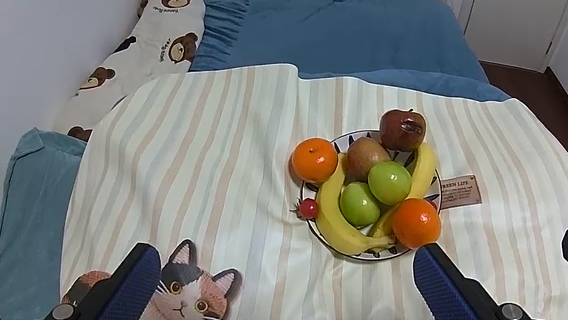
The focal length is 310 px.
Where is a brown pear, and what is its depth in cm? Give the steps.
Position in the image: (364, 155)
Opposite edges: (346, 174), (379, 144)
Size in the image = √((379 − 346)² + (174 − 144)²) = 45 px
Real size ≈ 6.2 cm
Depth = focal length × real size ÷ size in the image = 310 × 6.2 ÷ 45 = 42.7 cm
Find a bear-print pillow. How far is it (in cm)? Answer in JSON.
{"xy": [161, 37], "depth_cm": 114.2}
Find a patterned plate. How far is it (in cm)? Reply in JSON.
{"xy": [352, 255], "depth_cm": 37.5}
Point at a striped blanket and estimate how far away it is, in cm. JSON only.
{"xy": [207, 164], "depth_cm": 44.1}
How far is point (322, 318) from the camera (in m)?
0.334
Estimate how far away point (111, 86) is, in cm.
96.8
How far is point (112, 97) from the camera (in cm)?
94.3
